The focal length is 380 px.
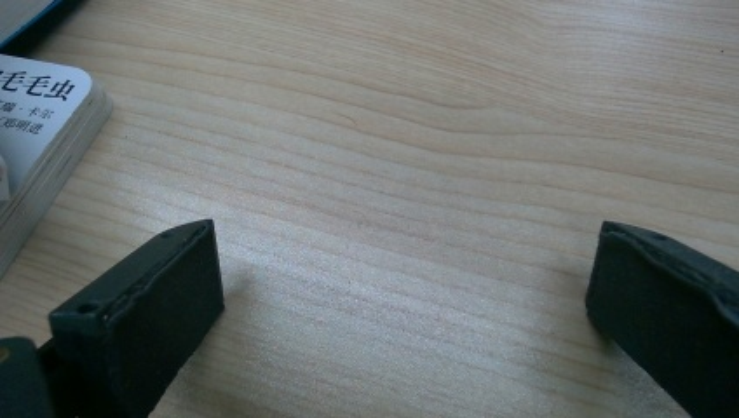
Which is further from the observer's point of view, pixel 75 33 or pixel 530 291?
pixel 75 33

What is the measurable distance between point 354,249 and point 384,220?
0.01 m

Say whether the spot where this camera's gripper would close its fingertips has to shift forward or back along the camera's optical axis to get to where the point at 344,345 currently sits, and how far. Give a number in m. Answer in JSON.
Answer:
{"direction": "back", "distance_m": 0.021}

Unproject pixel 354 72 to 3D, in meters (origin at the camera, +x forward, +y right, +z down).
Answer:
(0.131, -0.005, -0.047)

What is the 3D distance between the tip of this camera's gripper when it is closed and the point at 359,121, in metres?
0.04

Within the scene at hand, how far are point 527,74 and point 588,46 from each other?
2.8 cm

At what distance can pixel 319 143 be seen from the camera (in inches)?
4.63

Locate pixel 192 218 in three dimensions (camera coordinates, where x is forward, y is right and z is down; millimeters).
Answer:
(107, -50, 3)

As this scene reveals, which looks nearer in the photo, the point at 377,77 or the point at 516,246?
the point at 516,246

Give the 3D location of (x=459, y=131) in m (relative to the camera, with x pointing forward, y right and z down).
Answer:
(0.120, 0.029, -0.024)

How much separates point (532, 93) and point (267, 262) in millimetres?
101

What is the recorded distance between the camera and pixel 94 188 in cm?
11.1

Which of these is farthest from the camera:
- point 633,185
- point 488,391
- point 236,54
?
point 236,54

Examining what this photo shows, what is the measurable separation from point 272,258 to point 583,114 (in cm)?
10.7

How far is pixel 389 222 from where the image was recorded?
0.347ft

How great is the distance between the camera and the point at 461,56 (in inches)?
5.29

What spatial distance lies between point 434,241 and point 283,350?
4.8 centimetres

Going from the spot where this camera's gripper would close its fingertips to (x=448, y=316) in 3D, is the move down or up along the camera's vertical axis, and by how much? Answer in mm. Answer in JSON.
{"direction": "down", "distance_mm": 20}

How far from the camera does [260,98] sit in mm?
126

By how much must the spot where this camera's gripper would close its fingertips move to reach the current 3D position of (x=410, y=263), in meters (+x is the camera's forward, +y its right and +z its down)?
(-0.012, 0.002, 0.008)

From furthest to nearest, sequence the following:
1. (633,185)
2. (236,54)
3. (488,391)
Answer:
(236,54)
(633,185)
(488,391)

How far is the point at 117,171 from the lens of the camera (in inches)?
4.49

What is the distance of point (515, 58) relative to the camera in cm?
13.4

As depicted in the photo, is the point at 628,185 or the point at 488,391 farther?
the point at 628,185

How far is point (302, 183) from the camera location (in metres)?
0.11

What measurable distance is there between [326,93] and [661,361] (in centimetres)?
11.1

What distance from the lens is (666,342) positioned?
0.06 metres
